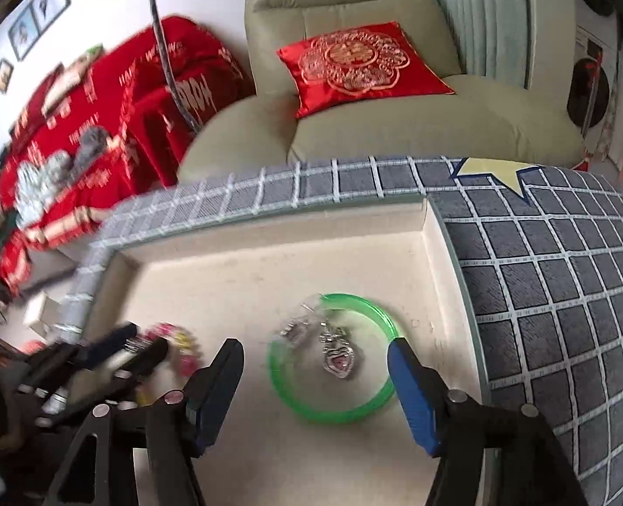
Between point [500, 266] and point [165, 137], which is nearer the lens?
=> Point [500, 266]
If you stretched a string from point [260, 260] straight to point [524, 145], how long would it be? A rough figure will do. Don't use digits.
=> Fifty-six centimetres
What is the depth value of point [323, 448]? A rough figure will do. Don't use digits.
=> Twelve centimetres
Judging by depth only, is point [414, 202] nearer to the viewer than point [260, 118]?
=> Yes
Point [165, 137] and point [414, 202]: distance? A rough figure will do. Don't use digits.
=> Seventy-two centimetres
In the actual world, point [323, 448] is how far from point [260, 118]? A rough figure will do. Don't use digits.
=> Sixty-three centimetres
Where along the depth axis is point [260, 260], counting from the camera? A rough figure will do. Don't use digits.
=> Twenty centimetres
